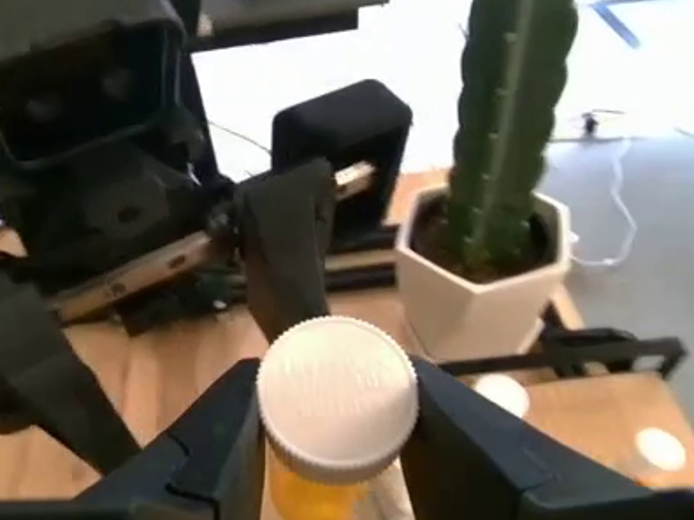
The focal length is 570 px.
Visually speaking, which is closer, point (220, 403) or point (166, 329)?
point (220, 403)

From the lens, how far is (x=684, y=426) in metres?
0.35

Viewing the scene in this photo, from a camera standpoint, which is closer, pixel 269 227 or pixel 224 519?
pixel 224 519

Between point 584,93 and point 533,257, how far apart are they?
2161 millimetres

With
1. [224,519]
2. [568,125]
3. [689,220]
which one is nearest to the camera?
[224,519]

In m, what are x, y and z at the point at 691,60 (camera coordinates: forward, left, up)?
(2.514, -1.385, 0.807)

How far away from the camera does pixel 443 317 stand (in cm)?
47.5

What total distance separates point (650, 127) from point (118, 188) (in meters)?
2.42

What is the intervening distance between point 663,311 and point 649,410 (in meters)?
1.46

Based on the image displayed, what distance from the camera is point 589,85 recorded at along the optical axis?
242.9 cm

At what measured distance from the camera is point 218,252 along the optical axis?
0.17 meters

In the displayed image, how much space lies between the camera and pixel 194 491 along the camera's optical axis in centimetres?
5.7

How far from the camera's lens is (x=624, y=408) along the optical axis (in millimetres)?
360

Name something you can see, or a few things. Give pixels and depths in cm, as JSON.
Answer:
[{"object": "white cap", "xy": [338, 389], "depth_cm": 9.0}]

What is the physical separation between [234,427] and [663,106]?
259.4 cm

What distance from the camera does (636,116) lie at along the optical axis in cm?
226.6

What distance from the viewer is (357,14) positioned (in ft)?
2.72

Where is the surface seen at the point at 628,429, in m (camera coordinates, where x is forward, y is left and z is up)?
(0.352, -0.164, -0.101)
